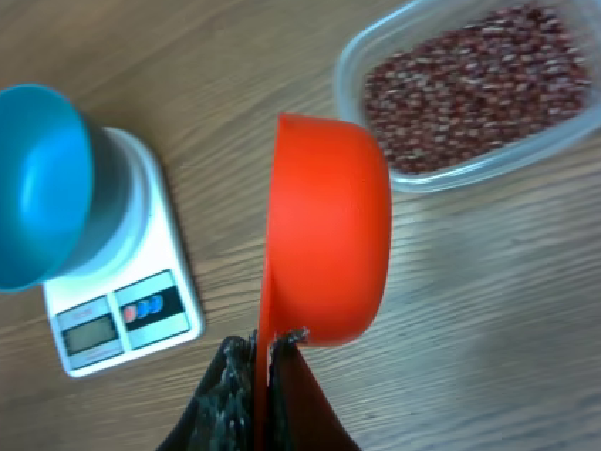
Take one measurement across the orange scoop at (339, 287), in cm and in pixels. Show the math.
Real size ≈ 2.8 cm
Edges: (263, 281), (382, 291)
Size in the image = √((382 - 263)² + (291 - 281)²) = 119 px
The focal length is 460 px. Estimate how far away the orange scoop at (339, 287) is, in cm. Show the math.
Distance = focal length · real size / size in the image = 460 · 2.8 / 119 = 10.8 cm
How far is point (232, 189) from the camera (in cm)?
40.7
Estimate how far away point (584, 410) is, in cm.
28.9
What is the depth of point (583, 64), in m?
0.281
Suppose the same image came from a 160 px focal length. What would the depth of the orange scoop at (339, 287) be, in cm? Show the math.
Distance = focal length · real size / size in the image = 160 · 2.8 / 119 = 3.8 cm
